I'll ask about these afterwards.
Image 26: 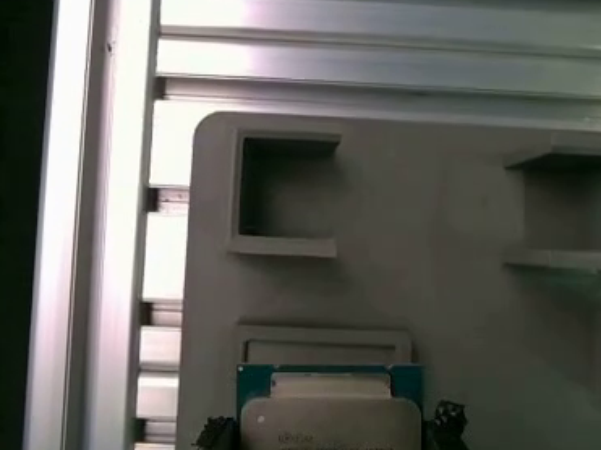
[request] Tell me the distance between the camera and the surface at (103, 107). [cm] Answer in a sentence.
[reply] The surface at (103, 107) appears at a camera distance of 22.7 centimeters.
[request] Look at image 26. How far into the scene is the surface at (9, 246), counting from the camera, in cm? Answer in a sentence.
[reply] Judging by eye, the surface at (9, 246) is 104.8 centimeters from the camera.
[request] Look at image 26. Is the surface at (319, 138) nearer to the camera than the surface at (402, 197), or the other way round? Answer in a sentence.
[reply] Of the two, the surface at (402, 197) and the surface at (319, 138), the one nearest the camera is the surface at (319, 138).
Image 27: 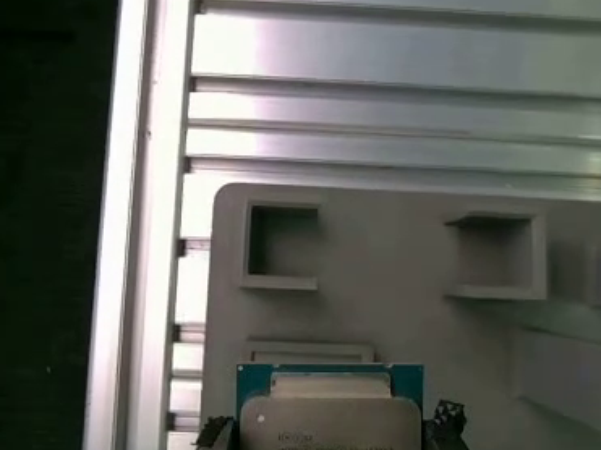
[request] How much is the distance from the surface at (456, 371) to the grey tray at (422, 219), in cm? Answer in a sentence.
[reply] A straight line from the surface at (456, 371) to the grey tray at (422, 219) would be 7.1 centimeters long.
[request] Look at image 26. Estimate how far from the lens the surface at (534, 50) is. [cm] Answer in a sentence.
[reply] From where the picture was taken, the surface at (534, 50) is about 23.2 centimeters away.
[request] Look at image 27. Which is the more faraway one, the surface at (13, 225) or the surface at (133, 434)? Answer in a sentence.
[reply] Looking at the surface at (13, 225) and the surface at (133, 434), the one further back is the surface at (13, 225).
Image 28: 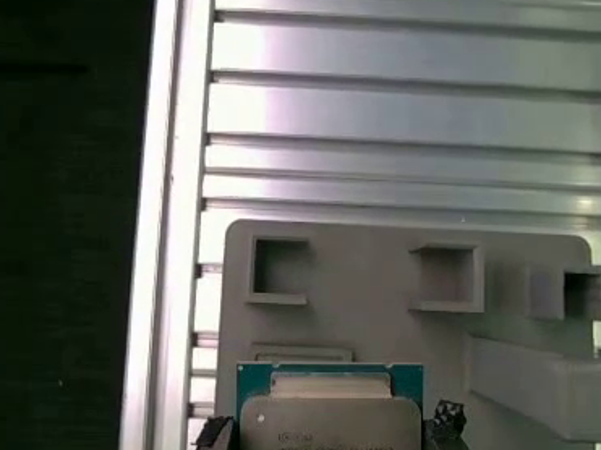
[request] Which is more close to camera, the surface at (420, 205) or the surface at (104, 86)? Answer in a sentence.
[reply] Of the surface at (420, 205) and the surface at (104, 86), the lower depth value goes to the surface at (420, 205).
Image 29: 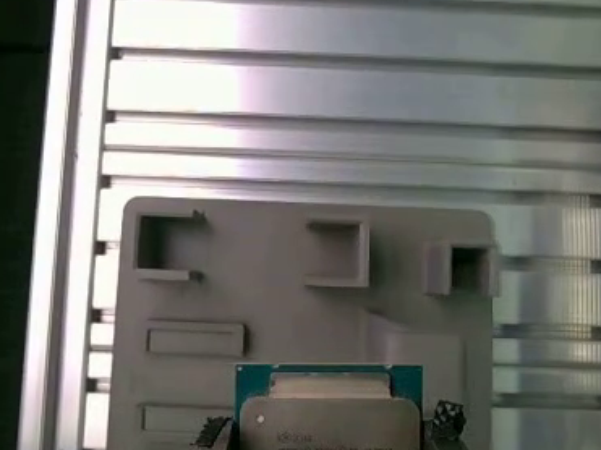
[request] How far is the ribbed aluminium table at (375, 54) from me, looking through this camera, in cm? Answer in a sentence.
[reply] The depth of the ribbed aluminium table at (375, 54) is 39.2 centimeters.
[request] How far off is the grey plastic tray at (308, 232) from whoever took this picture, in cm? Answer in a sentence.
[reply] The grey plastic tray at (308, 232) is at a depth of 37.7 centimeters.
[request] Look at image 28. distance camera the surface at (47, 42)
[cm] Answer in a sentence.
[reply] The camera depth at the surface at (47, 42) is 123.5 centimeters.
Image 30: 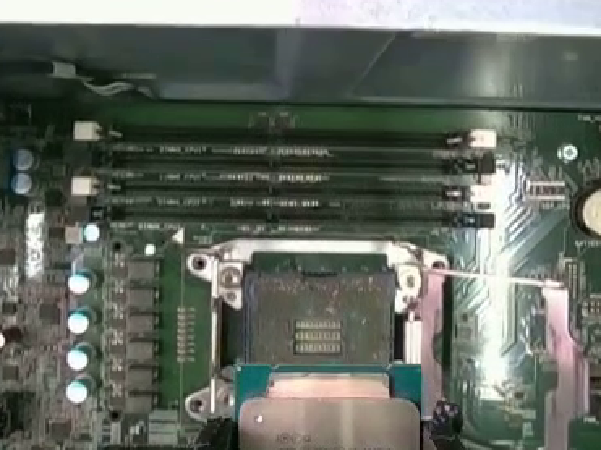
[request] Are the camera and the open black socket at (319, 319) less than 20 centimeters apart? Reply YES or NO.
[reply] NO
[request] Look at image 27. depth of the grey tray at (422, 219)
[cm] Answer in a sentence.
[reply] Relative to the camera, the grey tray at (422, 219) sits at a depth of 30.3 centimeters.
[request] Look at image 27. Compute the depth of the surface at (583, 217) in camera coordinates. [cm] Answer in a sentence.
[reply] The camera depth at the surface at (583, 217) is 30.7 centimeters.
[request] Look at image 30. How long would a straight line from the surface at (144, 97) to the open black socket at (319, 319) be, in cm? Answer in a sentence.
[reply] The distance from the surface at (144, 97) to the open black socket at (319, 319) is 11.0 centimeters.
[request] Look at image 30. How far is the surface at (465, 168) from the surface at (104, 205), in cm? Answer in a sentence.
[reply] Between the surface at (465, 168) and the surface at (104, 205), the distance is 13.9 centimeters.
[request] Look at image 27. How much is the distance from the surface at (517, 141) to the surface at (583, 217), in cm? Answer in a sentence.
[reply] The 3D distance between the surface at (517, 141) and the surface at (583, 217) comes to 4.8 centimeters.
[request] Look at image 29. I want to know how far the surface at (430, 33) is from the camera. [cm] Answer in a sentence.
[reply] The range from the camera to the surface at (430, 33) is 39.4 centimeters.
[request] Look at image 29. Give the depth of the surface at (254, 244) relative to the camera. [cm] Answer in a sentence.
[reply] From where the picture was taken, the surface at (254, 244) is about 37.6 centimeters away.
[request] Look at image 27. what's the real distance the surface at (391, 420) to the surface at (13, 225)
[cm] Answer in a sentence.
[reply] The distance separating the surface at (391, 420) and the surface at (13, 225) is roughly 111.3 centimeters.
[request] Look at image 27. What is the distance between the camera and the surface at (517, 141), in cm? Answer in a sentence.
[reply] The depth of the surface at (517, 141) is 31.5 centimeters.
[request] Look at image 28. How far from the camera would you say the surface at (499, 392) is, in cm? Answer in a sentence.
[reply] The surface at (499, 392) appears at a camera distance of 32.1 centimeters.
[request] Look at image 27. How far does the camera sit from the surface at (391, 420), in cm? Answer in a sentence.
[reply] The distance between the lens and the surface at (391, 420) is 15.1 centimeters.
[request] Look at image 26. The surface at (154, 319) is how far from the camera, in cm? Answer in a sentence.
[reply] The surface at (154, 319) lies at roughly 22.7 centimeters from the camera.
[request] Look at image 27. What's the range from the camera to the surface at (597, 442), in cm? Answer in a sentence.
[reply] Looking through the camera, the surface at (597, 442) is about 29.9 centimeters away.
